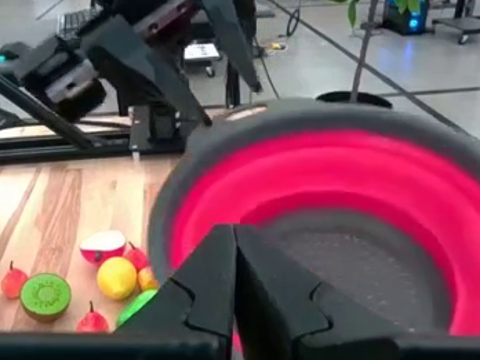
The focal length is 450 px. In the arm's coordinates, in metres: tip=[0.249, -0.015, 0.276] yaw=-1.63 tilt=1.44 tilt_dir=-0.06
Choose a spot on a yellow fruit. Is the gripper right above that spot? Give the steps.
Yellow fruit: pixel (117, 276)
Spot straight below the gripper: below the picture
Gap right in the picture ≈ -0.100 m
Gap up in the picture ≈ 0.282 m
Picture right, in the arm's axes = (cos(yaw), sin(yaw)) = (cos(-1.63), sin(-1.63)) = (-0.059, -0.998)
Picture up, in the arm's axes = (-sin(yaw), cos(yaw)) = (0.998, -0.059)
Move = gap right · picture right + gap up · picture up = -0.100 · (-0.059, -0.998) + 0.282 · (0.998, -0.059) = (0.287, 0.083) m
Target = tip + move = (0.249, -0.015) + (0.287, 0.083) = (0.536, 0.068) m
Length of the move = √(0.287² + 0.083²) = 0.299 m
Lined up (within 0.02 m)? 0.299 ≥ 0.02, so no
